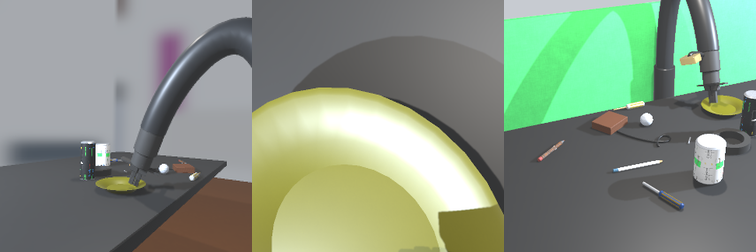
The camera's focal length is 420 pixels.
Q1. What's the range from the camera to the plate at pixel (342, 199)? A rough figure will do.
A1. 19 centimeters

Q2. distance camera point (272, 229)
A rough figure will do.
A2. 20 centimeters

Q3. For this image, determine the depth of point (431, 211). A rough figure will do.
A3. 17 centimeters

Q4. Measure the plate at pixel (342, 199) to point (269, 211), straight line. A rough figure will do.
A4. 4 centimeters

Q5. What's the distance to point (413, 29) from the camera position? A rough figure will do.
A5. 17 centimeters

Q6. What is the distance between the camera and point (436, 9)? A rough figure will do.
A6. 17 centimeters

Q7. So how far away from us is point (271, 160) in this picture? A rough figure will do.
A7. 19 centimeters

